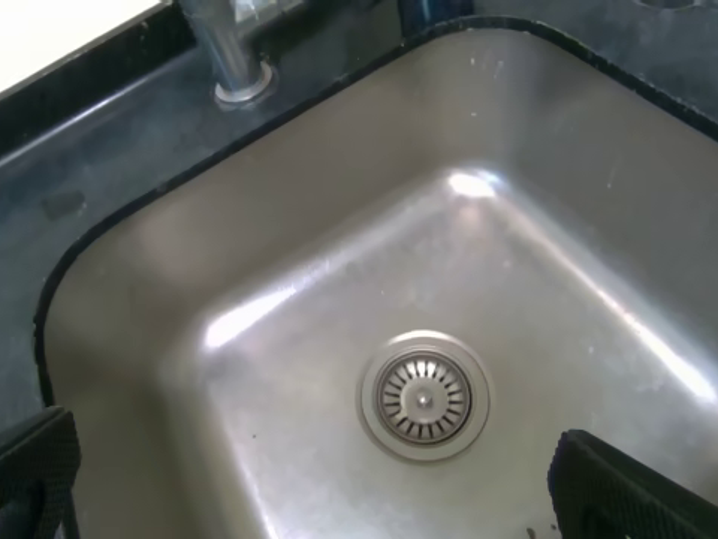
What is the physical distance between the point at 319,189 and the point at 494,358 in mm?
218

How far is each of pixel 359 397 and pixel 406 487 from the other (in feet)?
0.269

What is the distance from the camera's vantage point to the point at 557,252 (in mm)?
468

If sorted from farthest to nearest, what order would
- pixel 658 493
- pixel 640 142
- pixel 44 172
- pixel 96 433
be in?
pixel 44 172
pixel 640 142
pixel 96 433
pixel 658 493

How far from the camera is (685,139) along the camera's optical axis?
0.342m

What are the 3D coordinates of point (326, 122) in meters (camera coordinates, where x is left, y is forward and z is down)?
(0.028, 0.415, -0.125)

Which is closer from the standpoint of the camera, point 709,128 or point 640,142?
point 709,128

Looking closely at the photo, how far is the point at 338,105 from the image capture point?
412mm

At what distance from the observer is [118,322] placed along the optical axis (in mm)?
388

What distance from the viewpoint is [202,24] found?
1.140ft

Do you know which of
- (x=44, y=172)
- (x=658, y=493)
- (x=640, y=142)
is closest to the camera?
(x=658, y=493)

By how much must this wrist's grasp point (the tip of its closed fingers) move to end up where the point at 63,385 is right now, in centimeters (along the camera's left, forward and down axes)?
(18.8, 21.0, 4.2)

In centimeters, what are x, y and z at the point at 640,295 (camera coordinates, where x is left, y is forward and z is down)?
(-23.1, 42.5, 2.2)

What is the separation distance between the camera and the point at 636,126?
36.7 cm

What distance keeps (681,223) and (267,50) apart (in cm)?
35.7

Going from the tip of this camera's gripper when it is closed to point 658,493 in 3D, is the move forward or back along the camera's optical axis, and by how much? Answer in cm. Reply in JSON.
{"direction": "back", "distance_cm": 2.0}

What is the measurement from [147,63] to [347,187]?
0.219m

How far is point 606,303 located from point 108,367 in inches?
16.42

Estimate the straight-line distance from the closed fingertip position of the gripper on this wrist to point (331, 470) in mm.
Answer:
337

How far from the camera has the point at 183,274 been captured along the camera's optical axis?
1.412ft

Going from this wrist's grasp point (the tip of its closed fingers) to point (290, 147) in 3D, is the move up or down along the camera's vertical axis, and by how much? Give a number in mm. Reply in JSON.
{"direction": "up", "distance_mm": 138}

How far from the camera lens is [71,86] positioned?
0.411 metres

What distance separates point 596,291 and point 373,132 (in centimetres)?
24.0

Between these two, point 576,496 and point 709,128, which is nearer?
point 576,496

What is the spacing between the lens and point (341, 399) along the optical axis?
436 mm

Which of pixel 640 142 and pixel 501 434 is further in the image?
pixel 501 434

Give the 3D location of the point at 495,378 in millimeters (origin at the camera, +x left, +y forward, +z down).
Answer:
(-115, 426, 92)
